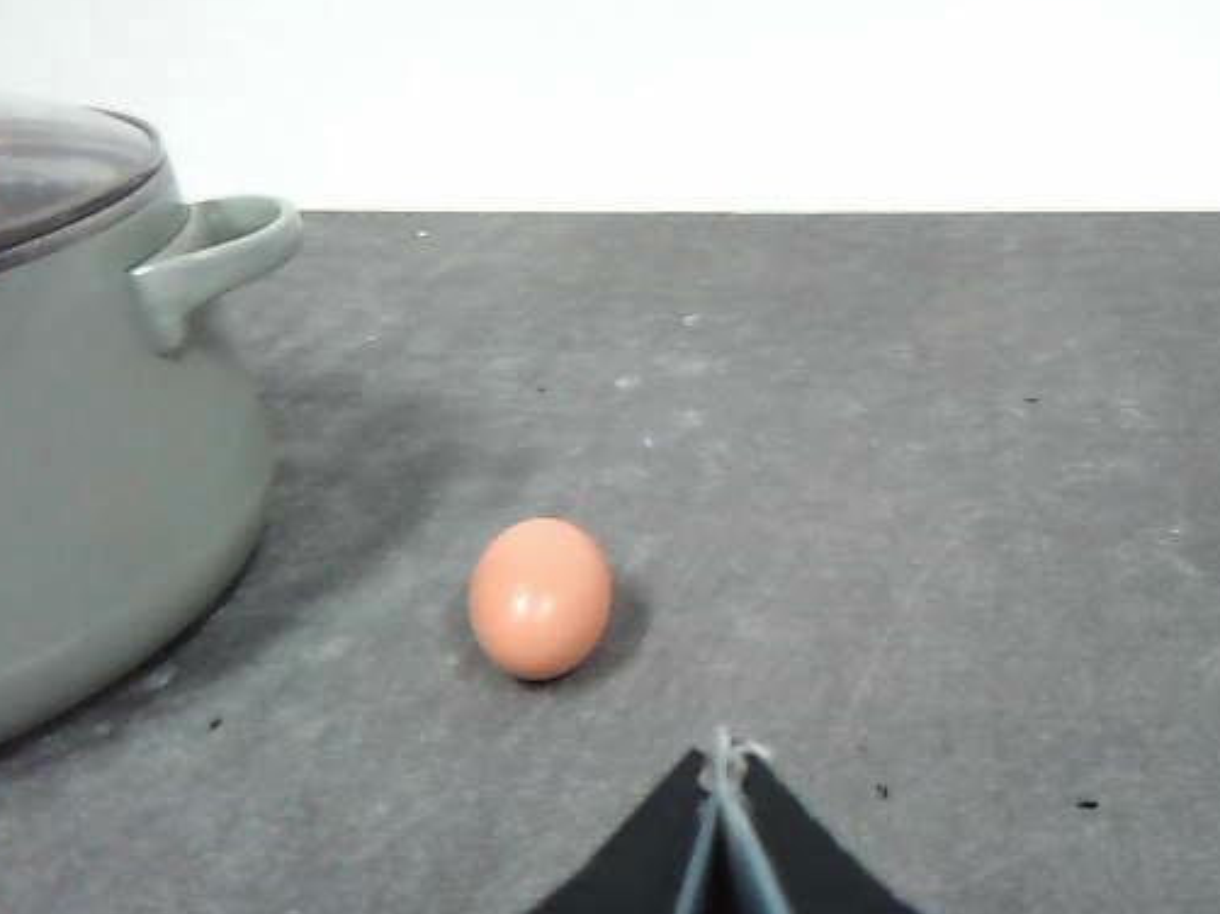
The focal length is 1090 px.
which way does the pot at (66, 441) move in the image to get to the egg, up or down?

down

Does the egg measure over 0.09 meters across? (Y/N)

N

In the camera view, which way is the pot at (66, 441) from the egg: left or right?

left

